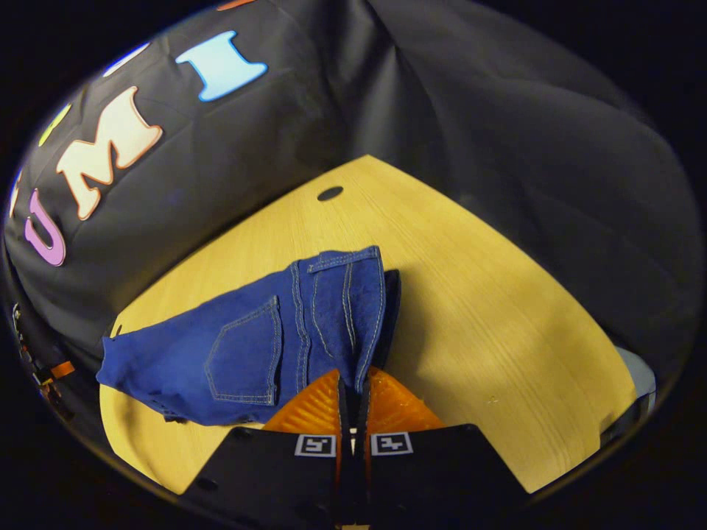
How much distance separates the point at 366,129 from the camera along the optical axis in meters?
0.542

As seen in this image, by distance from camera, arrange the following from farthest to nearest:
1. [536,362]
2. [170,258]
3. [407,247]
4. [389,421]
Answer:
[170,258] > [407,247] > [536,362] > [389,421]

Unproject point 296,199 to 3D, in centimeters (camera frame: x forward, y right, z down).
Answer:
(50.5, -12.7, -16.5)

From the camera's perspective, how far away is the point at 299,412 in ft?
0.274

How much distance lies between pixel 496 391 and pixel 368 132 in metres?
0.661

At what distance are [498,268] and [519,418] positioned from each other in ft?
0.490

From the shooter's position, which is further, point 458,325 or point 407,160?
point 407,160

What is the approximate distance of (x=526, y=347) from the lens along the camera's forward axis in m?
0.132

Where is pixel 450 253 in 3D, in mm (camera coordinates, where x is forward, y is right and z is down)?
(227, 98, -13)

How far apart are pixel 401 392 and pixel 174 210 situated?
0.670 m

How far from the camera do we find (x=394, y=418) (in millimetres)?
79

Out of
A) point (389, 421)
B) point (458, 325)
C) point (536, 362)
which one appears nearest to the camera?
point (389, 421)

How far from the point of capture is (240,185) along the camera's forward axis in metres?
0.515

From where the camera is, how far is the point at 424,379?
14.9cm

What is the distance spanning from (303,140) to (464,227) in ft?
1.532

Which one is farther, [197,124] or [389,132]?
[389,132]

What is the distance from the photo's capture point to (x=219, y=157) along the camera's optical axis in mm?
451

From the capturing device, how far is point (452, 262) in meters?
0.218

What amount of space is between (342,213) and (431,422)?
344 millimetres

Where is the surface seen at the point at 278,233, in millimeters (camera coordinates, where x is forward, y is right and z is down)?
(415, -135, -65)

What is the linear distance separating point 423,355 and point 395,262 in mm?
116

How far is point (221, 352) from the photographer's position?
0.197m

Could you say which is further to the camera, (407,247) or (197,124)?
(197,124)
